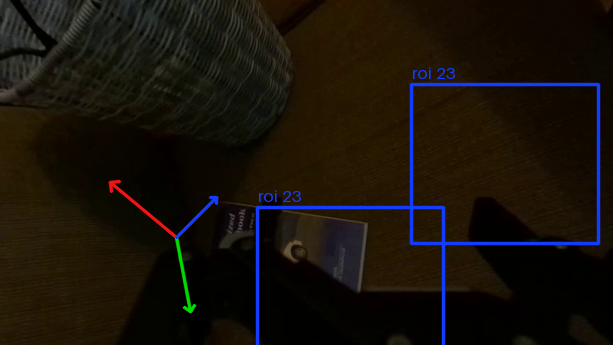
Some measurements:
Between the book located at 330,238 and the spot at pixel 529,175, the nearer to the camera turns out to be the spot at pixel 529,175.
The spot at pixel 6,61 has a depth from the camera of 36.5 centimeters.
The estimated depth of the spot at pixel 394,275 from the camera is 39.0 centimeters.
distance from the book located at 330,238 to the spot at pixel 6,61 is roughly 39.9 centimeters
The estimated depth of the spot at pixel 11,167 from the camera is 42.1 centimeters.
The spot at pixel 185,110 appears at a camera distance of 39.5 centimeters.
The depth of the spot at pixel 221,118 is 44.0 centimeters.
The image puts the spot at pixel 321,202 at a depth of 44.9 centimeters.
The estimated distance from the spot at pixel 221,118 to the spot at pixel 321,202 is 16.4 centimeters.
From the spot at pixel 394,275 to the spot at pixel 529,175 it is 17.1 centimeters.
